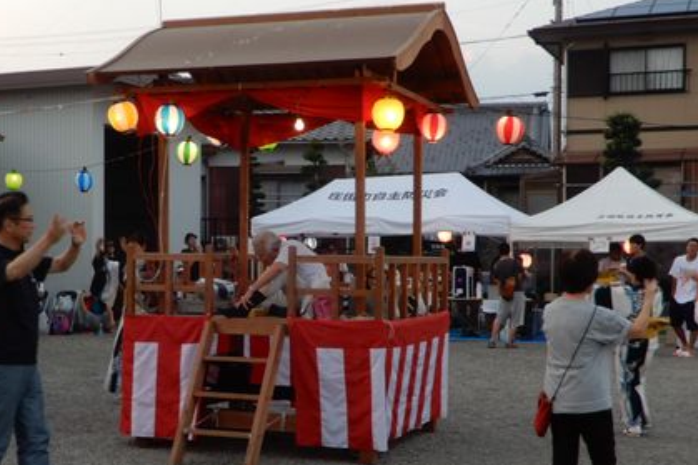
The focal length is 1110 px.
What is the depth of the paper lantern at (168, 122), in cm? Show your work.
Edges: (169, 104), (169, 137)
True size ≈ 27.2 cm
Size in pixels = 137 - 104 = 33 px
Depth = focal length · true size / size in pixels = 1110 · 27.2 / 33 = 914.9 cm
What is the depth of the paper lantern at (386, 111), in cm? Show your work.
Edges: (387, 95), (387, 130)
True size ≈ 27.5 cm
Size in pixels = 130 - 95 = 35 px
Depth = focal length · true size / size in pixels = 1110 · 27.5 / 35 = 872.1 cm
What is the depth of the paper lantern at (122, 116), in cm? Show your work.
Edges: (124, 100), (124, 133)
True size ≈ 28.8 cm
Size in pixels = 133 - 100 = 33 px
Depth = focal length · true size / size in pixels = 1110 · 28.8 / 33 = 968.7 cm
